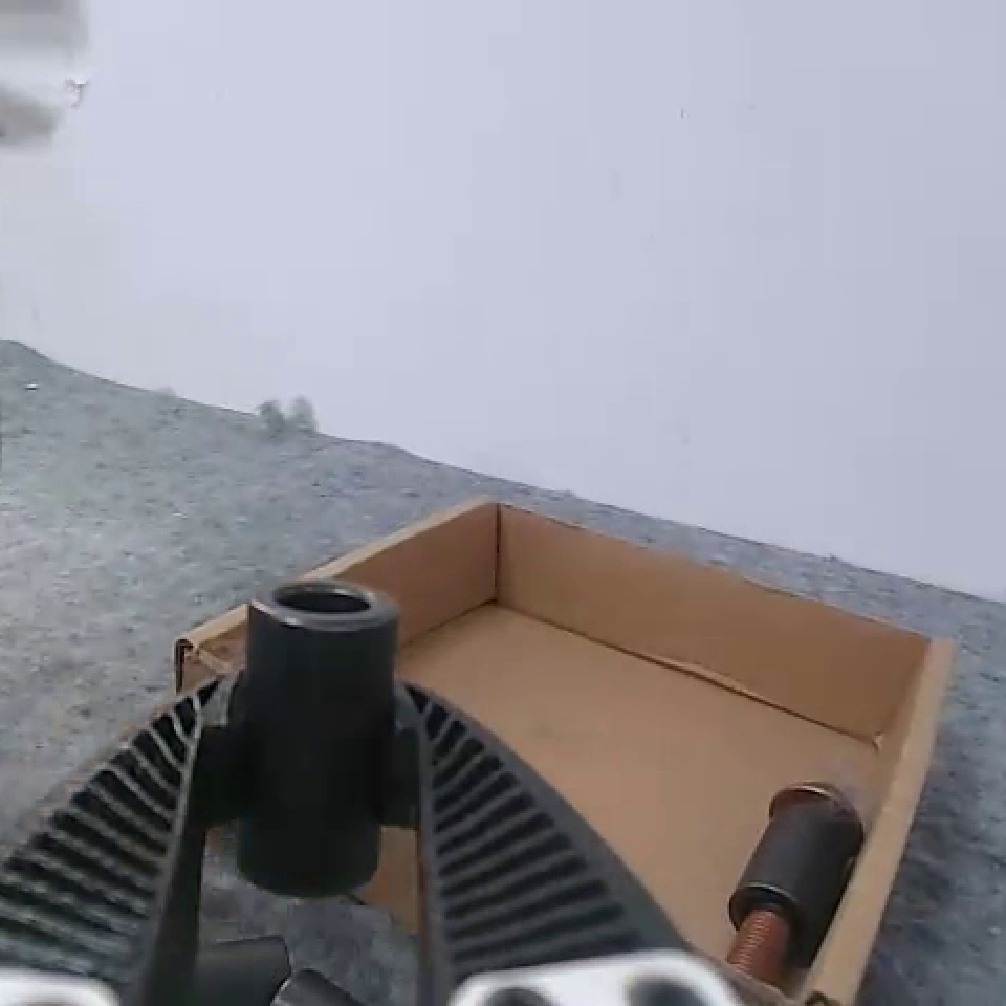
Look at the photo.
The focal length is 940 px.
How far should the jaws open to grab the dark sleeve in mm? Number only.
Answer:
19
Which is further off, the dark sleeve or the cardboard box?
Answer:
cardboard box
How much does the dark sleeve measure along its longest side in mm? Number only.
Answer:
38
